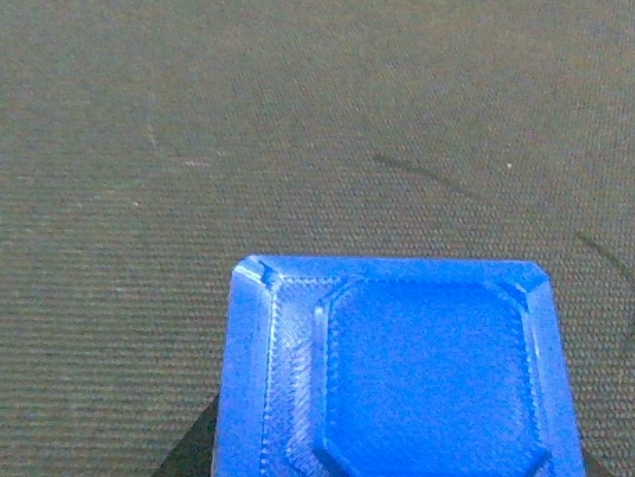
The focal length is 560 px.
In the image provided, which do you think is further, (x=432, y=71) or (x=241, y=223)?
(x=432, y=71)

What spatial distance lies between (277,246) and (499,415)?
0.382 ft

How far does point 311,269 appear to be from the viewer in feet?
0.243

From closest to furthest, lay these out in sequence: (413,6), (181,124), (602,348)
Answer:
(602,348) < (181,124) < (413,6)

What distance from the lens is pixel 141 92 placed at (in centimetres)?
21.1

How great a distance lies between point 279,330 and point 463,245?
0.381 ft

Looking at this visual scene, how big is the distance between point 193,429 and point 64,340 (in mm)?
91

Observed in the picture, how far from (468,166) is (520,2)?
108mm

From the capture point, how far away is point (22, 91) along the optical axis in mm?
210

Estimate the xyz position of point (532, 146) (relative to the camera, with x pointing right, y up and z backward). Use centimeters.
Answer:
(7.6, 3.2, -19.9)

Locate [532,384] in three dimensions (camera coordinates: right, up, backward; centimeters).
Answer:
(2.5, -1.7, -6.4)

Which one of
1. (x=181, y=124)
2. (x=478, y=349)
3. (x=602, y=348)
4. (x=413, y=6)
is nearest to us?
(x=478, y=349)

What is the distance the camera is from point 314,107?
209 mm

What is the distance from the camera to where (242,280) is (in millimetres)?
74

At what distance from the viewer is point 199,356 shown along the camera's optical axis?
0.488ft

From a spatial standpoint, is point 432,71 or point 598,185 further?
point 432,71

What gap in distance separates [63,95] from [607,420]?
20.6cm

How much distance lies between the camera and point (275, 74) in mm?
220

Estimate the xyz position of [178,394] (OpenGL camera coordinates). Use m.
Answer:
(-0.036, -0.040, -0.142)

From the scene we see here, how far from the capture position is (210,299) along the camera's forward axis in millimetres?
159

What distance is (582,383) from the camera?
148mm
